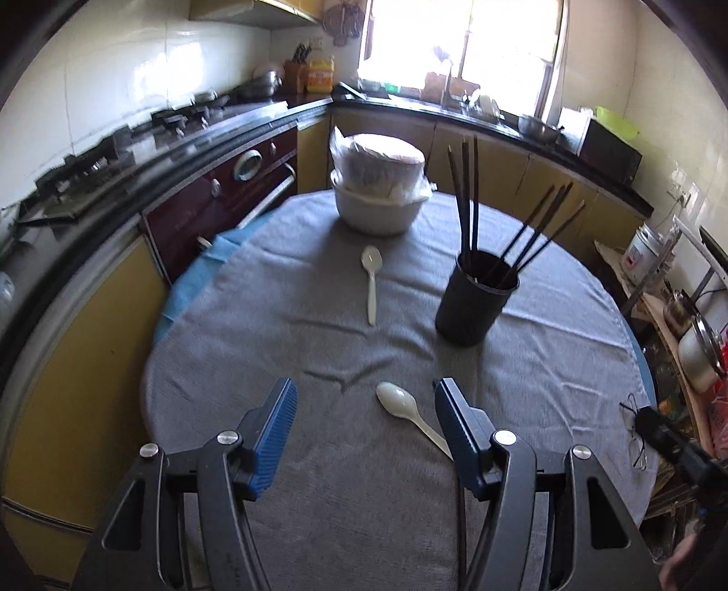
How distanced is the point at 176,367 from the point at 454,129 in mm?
1176

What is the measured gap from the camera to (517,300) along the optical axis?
1.377 feet

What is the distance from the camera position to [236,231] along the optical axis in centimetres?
45.9

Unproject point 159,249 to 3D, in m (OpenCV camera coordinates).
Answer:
(-0.302, -0.092, 0.326)

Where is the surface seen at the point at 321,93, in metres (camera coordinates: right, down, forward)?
(-0.227, -1.188, 1.163)

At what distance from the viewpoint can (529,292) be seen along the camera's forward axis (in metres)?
0.440

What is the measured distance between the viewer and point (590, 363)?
34.4 centimetres

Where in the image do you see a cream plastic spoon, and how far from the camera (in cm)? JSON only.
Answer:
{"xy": [406, 413], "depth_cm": 27.1}

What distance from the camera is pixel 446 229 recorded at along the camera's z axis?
1.782 feet

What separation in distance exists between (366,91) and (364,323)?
1571 millimetres

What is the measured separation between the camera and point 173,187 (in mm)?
315

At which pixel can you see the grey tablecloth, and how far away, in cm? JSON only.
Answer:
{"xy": [319, 350], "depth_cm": 32.1}

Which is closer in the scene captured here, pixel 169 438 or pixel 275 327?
pixel 169 438

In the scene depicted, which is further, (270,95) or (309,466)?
(270,95)

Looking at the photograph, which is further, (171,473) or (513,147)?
(513,147)

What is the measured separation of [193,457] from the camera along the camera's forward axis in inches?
2.63

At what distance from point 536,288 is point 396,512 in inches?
17.49

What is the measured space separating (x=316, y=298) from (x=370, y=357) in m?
0.114

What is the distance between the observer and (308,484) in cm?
22.0
